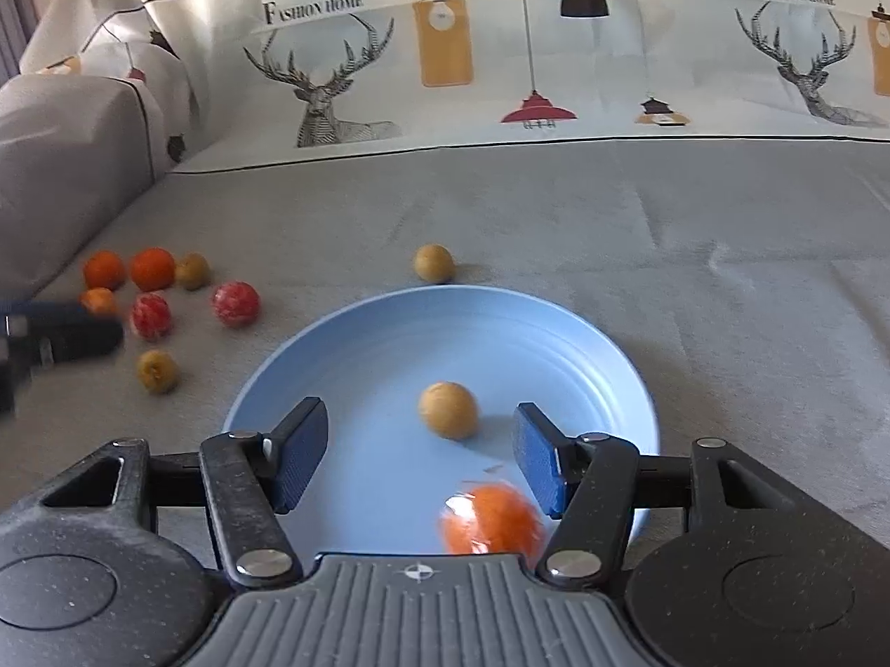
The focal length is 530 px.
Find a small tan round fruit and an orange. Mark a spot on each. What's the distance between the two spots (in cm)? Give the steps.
Small tan round fruit: pixel (446, 407), depth: about 23.7 cm
Orange: pixel (154, 268), depth: about 38.0 cm
Offset in the image plane: about 23.4 cm
Depth offset = 38.0 - 23.7 = 14.3 cm
Distance = sqrt(offset in the image plane^2 + depth offset^2) = sqrt(23.4^2 + 14.3^2) = 27.4 cm
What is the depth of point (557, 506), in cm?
9.6
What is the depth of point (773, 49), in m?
0.485
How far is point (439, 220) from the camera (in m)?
0.407
